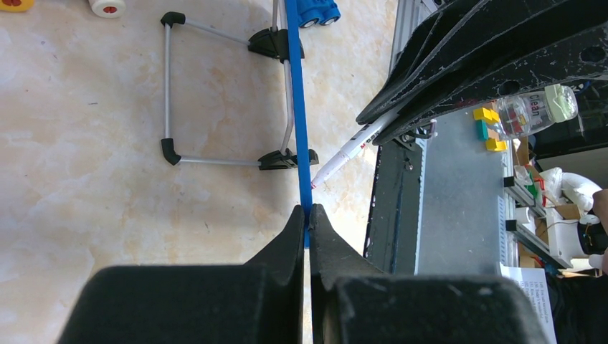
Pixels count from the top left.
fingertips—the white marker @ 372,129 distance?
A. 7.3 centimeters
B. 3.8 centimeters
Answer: A.
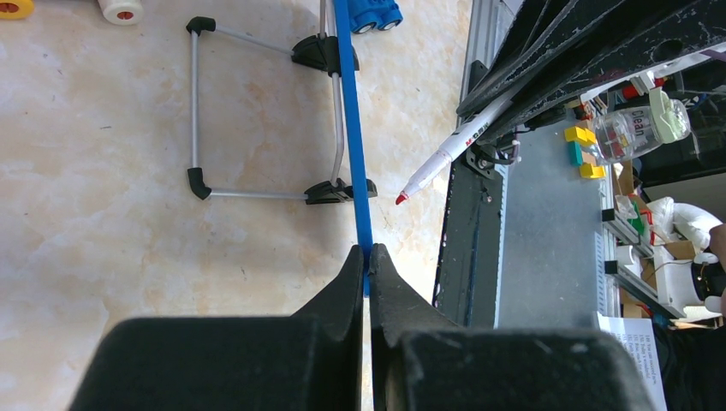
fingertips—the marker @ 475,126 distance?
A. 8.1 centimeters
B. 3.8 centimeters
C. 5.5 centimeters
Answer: A.
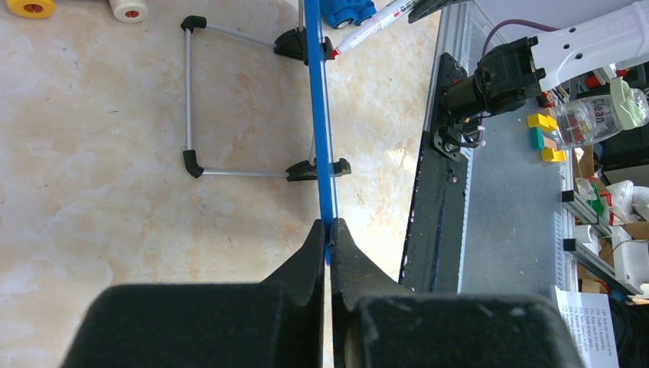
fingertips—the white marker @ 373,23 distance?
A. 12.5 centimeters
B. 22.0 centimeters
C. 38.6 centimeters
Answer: A.
